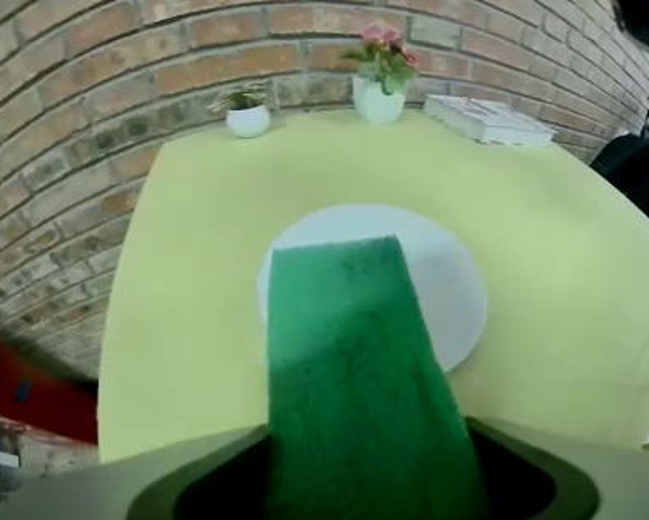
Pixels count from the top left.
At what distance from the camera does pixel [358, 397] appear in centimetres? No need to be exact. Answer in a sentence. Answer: The camera's distance to pixel [358, 397] comes out to 8 cm.
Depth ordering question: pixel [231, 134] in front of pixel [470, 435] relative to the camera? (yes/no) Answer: no
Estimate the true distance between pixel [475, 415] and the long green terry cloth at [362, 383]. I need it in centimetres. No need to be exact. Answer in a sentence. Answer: The estimated distance from the long green terry cloth at [362, 383] to pixel [475, 415] is 8 cm.
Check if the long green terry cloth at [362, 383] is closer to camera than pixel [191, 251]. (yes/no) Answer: yes
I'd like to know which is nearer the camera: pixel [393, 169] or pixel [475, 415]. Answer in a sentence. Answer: For pixel [393, 169] versus pixel [475, 415], closer to the camera is pixel [475, 415].
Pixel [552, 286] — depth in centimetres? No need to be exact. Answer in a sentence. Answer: The camera depth at pixel [552, 286] is 16 cm.
